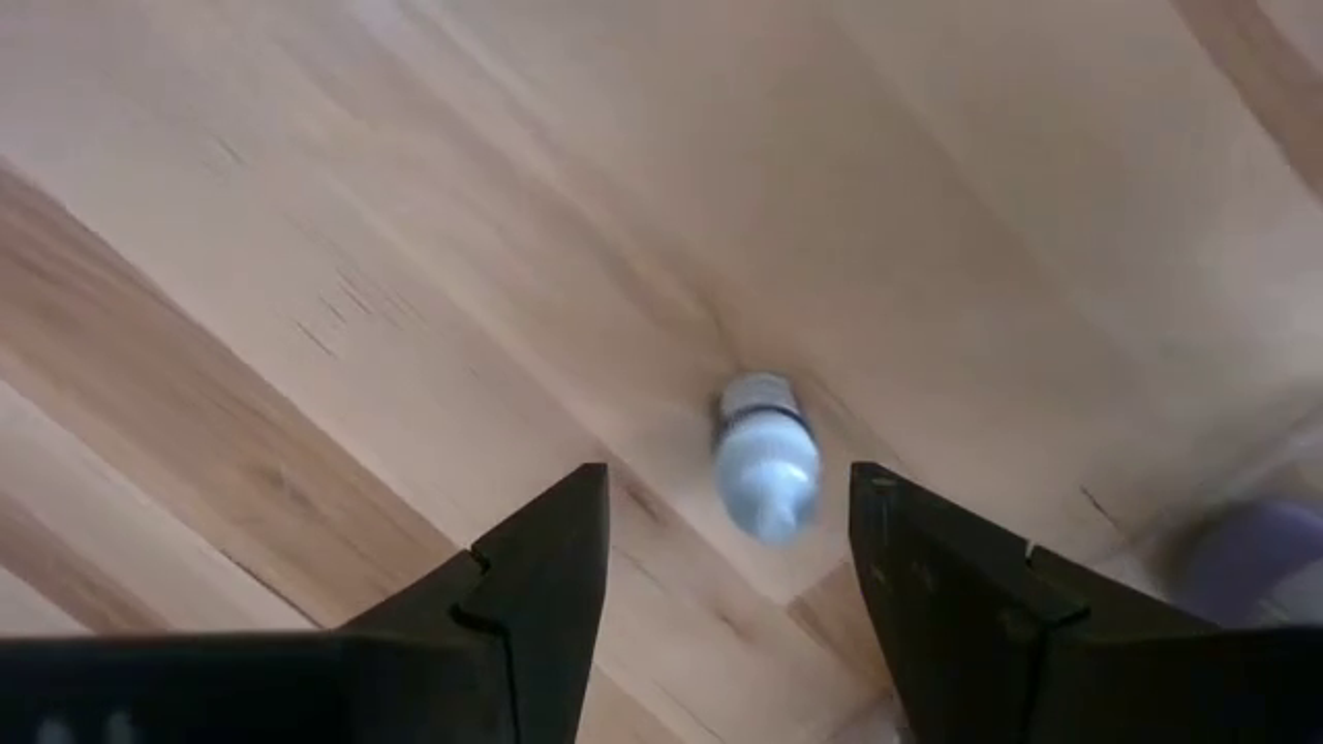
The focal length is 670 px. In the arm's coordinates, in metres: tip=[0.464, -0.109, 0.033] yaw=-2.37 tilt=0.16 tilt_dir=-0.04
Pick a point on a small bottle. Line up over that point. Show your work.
Small bottle: at (770, 463)
Spot straight below the gripper: (735, 488)
Gap right in the picture ≈ 0.006 m
Gap up in the picture ≈ 0.004 m
Picture right, in the arm's axes = (cos(yaw), sin(yaw)) = (cos(-2.37), sin(-2.37)) = (-0.717, -0.697)
Picture up, in the arm's axes = (-sin(yaw), cos(yaw)) = (0.697, -0.717)
Move = gap right · picture right + gap up · picture up = 0.006 · (-0.717, -0.697) + 0.004 · (0.697, -0.717) = (-0.002, -0.007) m
Target = tip + move = (0.464, -0.109) + (-0.002, -0.007) = (0.462, -0.116) m
Distance to move = √((-0.002)² + (-0.007)²) = 0.007 m
Lined up before moving (within 0.02 m)? 0.007 < 0.02, so yes
